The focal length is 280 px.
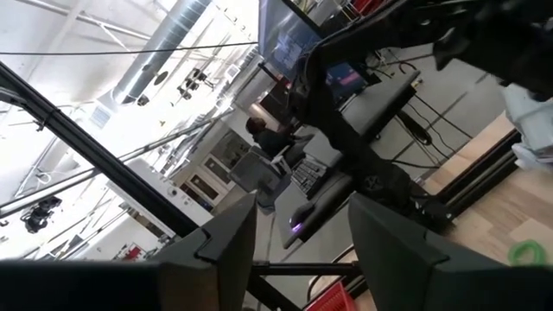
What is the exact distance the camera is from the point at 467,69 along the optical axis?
9.503 ft

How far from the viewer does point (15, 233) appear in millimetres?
3728

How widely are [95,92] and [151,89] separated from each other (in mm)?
658

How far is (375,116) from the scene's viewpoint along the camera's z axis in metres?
0.958

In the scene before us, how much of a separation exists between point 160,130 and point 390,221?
189.64 inches

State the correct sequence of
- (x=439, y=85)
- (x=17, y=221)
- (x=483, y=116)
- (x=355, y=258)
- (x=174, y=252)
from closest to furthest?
(x=174, y=252)
(x=355, y=258)
(x=483, y=116)
(x=439, y=85)
(x=17, y=221)

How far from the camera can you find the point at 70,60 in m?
2.827

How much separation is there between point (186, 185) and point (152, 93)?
158.6 centimetres

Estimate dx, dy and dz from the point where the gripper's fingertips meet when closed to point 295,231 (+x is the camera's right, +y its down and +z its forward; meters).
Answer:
(0.056, 0.252, 0.900)

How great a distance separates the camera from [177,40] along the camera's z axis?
3379 mm

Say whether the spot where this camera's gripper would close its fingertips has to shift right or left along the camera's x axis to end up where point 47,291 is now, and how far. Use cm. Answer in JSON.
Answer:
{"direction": "left", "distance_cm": 4.0}

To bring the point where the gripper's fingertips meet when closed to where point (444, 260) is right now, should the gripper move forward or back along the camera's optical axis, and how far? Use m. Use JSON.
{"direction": "back", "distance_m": 0.051}

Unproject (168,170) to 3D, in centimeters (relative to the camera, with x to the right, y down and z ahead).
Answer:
(-179.0, 23.2, 466.4)

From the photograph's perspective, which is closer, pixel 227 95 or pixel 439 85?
pixel 439 85

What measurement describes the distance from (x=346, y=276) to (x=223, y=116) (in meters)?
4.425

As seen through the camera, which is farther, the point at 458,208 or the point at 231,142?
the point at 231,142

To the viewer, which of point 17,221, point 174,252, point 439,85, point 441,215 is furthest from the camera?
point 17,221

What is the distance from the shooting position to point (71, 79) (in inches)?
118.48

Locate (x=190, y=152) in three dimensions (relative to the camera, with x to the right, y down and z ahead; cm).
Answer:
(-145.1, -7.1, 473.6)

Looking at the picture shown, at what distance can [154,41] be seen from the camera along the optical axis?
3.295 meters

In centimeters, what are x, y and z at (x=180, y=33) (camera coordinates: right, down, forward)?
(-115.1, -147.4, 333.8)

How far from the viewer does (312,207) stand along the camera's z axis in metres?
1.028

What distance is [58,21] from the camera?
2.380 m

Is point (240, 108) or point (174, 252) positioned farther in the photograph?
point (240, 108)

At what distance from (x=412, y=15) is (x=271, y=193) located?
312.5 centimetres

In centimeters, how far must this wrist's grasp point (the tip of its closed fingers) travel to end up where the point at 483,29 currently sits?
30.4

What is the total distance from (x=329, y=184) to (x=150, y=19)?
3394 mm
